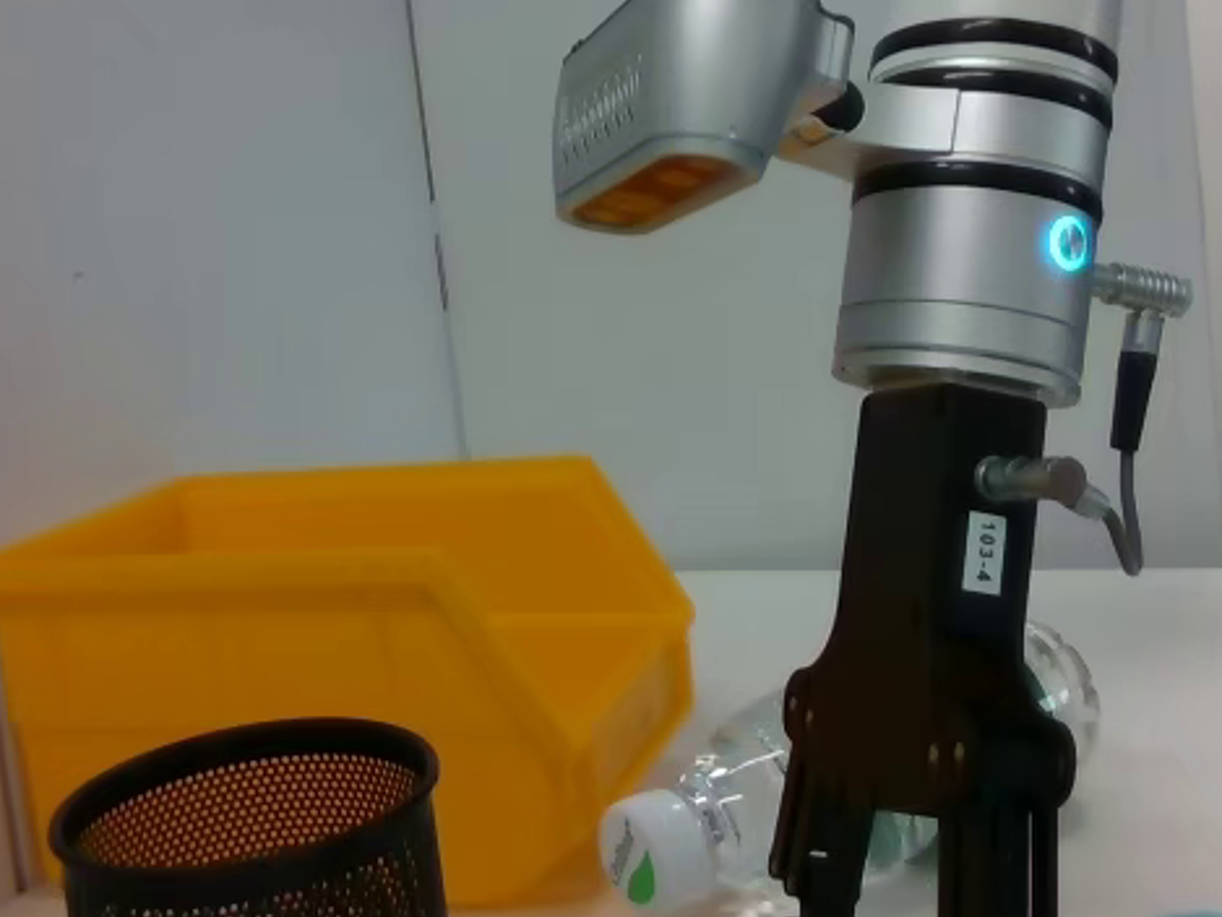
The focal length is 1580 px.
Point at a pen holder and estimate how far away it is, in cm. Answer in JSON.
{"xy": [254, 868], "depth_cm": 30.6}
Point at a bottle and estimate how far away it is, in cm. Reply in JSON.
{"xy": [717, 855], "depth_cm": 45.1}
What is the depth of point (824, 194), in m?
0.843
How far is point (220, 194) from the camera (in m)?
0.713
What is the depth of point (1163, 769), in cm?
54.9
